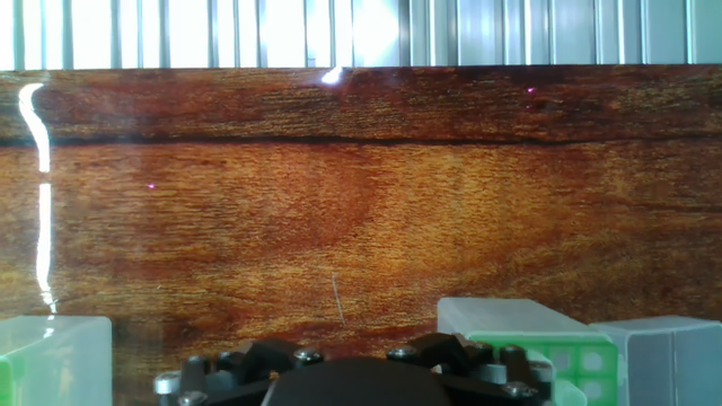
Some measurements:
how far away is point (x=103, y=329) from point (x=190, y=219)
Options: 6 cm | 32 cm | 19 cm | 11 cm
11 cm

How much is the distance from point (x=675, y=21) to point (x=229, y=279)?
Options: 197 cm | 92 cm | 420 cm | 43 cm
43 cm

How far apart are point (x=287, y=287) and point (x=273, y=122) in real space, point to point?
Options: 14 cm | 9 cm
14 cm

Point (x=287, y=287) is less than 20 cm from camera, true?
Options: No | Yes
No

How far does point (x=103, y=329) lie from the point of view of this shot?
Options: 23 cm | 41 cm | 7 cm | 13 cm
41 cm

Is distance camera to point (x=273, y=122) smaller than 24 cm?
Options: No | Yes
No

